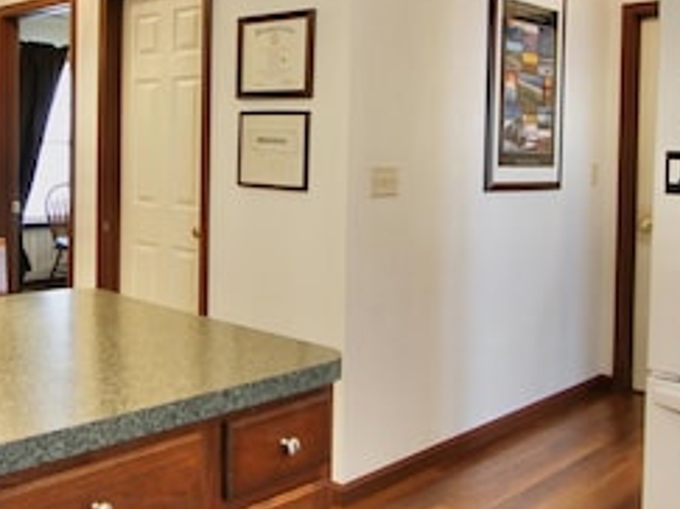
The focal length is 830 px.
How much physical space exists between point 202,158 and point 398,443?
4.47 ft

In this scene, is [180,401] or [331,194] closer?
[180,401]

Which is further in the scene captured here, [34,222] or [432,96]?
[34,222]

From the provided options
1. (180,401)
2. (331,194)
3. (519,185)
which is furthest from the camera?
(519,185)

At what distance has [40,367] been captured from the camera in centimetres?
143

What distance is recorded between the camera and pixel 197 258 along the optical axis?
3.56 metres

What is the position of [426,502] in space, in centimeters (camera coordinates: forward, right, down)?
(324, 30, 88)

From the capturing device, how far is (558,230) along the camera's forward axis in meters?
4.22

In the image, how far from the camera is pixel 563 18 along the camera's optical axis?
4.03 meters

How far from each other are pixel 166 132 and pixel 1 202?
5.16 ft

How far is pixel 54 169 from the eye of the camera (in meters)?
6.14

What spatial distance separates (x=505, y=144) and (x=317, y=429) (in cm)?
244

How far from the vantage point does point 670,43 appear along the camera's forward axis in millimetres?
2329

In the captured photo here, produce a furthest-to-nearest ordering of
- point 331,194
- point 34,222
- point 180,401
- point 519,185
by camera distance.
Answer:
point 34,222 → point 519,185 → point 331,194 → point 180,401

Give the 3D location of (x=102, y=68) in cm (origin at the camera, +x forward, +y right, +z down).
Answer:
(378, -114, -89)

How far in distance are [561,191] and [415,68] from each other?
1.35 meters

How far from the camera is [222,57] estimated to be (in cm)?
326

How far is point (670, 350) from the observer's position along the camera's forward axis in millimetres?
2448

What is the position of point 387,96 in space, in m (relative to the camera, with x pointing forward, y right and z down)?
(3.06, 0.17, -0.60)

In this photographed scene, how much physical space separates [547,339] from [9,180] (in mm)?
3068

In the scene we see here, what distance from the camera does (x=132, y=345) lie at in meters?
1.59

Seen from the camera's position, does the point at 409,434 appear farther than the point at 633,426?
No

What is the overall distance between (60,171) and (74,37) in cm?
242
